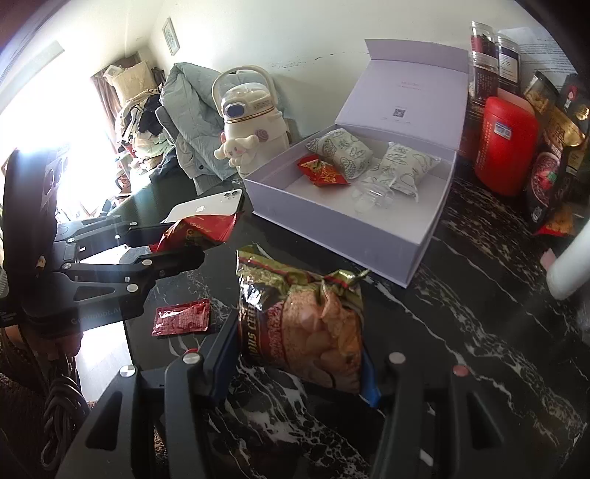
[request] closer one? point column 234, row 398 / point column 180, row 88
1) point column 180, row 88 2) point column 234, row 398
[reply] 2)
[request] closer one? point column 148, row 244 / point column 257, row 232
1) point column 257, row 232 2) point column 148, row 244
[reply] 2)
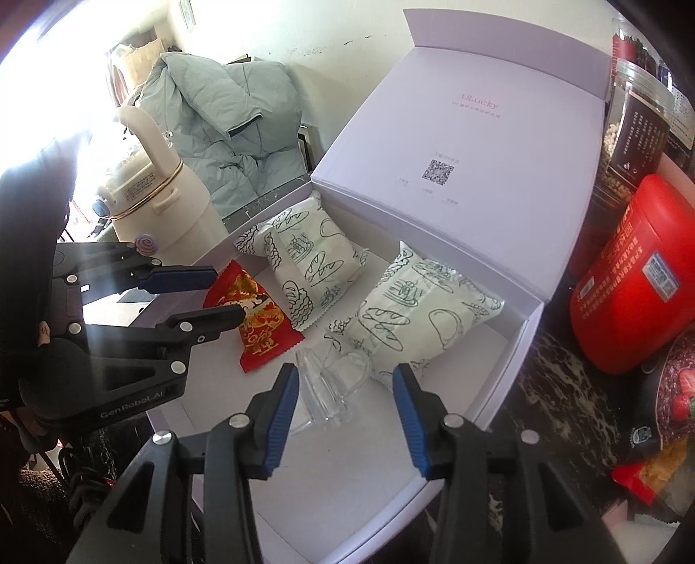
[request] closer one? point column 119, row 303 / point column 458, row 153
1) point column 458, row 153 2) point column 119, row 303
[reply] 1)
[request] closer one? point column 337, row 431 / point column 492, row 386
1) point column 337, row 431 2) point column 492, row 386
[reply] 2)
